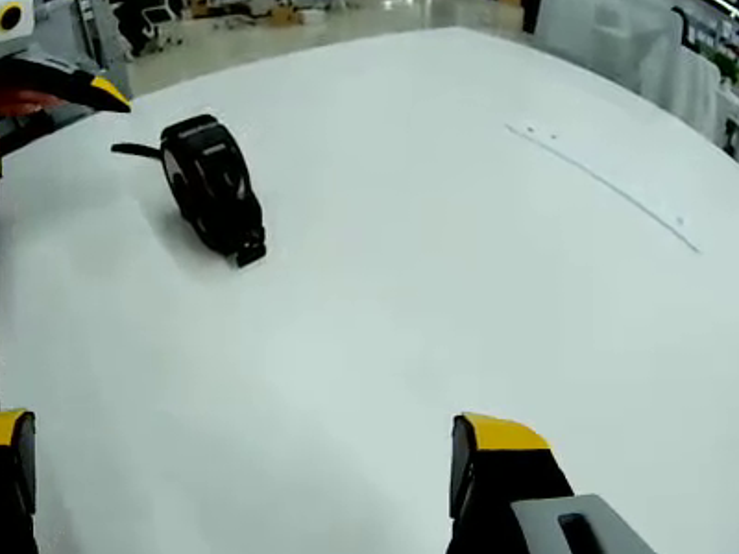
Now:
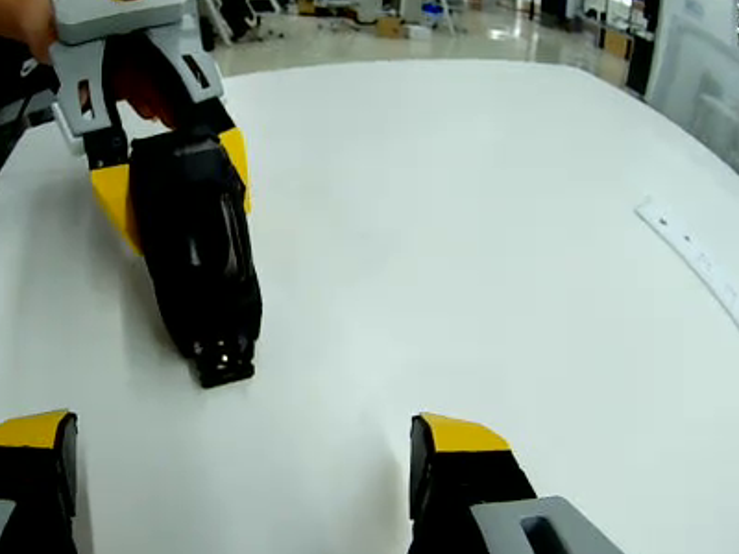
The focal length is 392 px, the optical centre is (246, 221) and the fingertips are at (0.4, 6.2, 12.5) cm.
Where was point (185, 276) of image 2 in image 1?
[210, 204]
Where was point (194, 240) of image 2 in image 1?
[208, 180]
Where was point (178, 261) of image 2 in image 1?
[203, 196]
